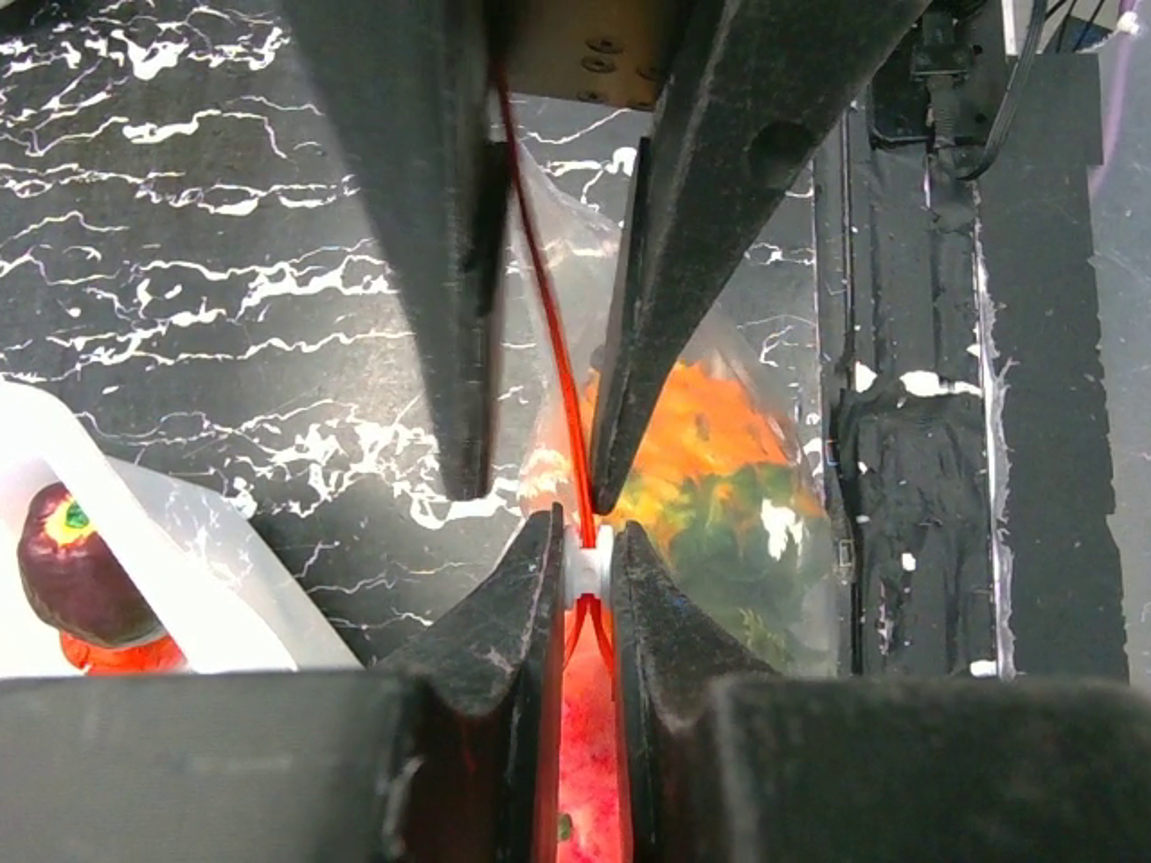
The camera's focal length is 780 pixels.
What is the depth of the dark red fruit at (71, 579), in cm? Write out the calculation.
Physical size ≈ 6.6 cm
Opposite edges: (27, 517), (119, 648)
Size in pixels = √((119 - 27)² + (648 - 517)²) = 160 px
Depth = focal length × physical size / size in pixels = 780 × 6.6 / 160 = 32.2 cm
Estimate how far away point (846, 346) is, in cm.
39.9
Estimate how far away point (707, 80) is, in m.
0.09
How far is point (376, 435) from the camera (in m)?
0.43
